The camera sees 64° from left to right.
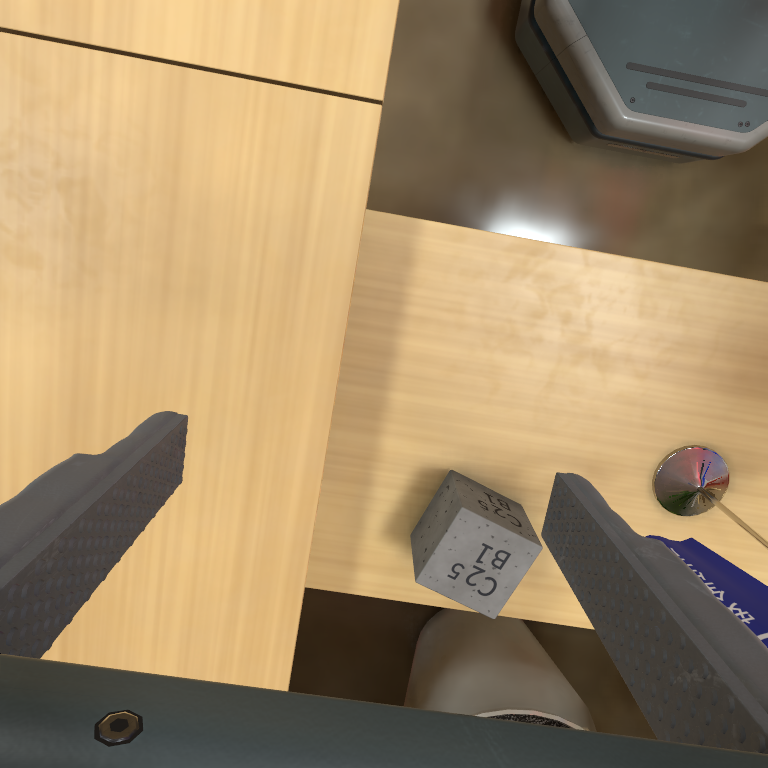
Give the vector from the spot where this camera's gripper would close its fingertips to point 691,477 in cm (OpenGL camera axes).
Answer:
(36.1, -7.7, -50.4)

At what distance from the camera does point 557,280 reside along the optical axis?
666 millimetres

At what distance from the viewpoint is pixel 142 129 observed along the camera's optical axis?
543 millimetres

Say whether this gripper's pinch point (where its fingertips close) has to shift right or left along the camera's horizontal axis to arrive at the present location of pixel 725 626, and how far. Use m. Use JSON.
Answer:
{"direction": "right", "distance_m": 0.074}

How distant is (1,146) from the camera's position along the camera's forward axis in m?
0.545

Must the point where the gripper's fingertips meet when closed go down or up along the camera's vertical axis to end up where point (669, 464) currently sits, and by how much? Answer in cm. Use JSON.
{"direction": "down", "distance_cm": 6.3}

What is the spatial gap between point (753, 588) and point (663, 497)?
0.206 meters

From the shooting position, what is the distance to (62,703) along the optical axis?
0.065m

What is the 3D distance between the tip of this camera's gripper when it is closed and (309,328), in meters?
0.400

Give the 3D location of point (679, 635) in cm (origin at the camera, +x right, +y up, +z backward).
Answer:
(5.9, -5.0, -12.2)

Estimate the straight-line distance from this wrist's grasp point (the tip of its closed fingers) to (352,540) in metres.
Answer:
0.563

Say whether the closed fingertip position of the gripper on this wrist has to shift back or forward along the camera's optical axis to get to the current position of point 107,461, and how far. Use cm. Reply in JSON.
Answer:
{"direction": "back", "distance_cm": 5.4}

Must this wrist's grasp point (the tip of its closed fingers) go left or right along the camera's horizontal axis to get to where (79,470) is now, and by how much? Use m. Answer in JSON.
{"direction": "left", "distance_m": 0.067}

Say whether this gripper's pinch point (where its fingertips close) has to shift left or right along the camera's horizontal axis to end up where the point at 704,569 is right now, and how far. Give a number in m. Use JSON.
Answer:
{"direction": "right", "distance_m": 0.288}

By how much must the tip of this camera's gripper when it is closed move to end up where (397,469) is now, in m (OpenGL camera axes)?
(0.021, -0.070, -0.516)

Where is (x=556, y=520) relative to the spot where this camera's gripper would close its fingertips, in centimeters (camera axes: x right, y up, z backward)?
(6.1, -1.3, 0.7)

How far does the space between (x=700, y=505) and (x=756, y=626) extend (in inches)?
11.05

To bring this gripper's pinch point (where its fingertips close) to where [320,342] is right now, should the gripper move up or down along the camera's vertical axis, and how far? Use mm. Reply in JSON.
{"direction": "up", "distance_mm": 71}

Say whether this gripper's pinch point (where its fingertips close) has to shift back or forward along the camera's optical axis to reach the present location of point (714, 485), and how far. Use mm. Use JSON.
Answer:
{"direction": "forward", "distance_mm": 510}

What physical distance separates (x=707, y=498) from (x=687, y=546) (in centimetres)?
11.4
